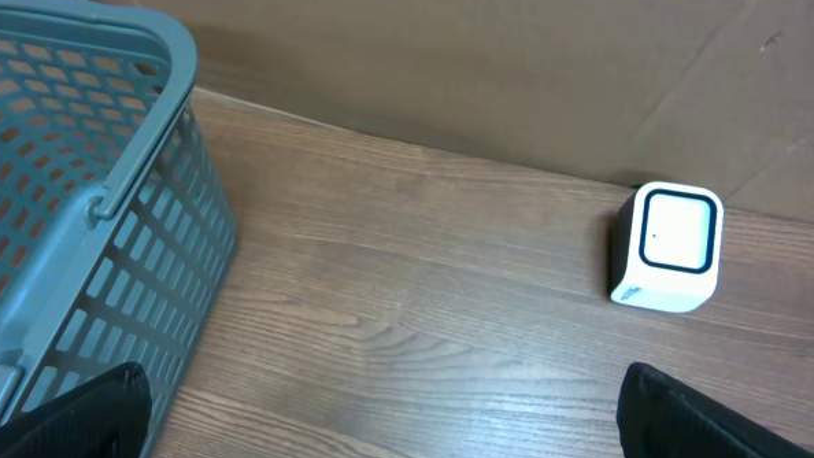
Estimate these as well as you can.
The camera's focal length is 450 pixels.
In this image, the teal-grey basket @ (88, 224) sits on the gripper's left.
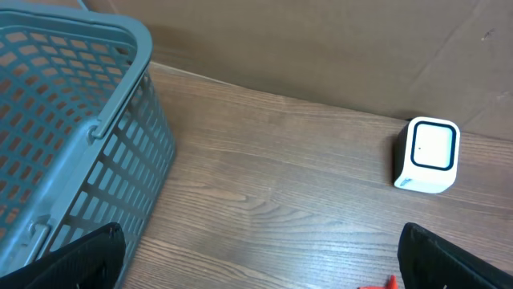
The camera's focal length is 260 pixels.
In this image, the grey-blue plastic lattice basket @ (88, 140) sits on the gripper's left.
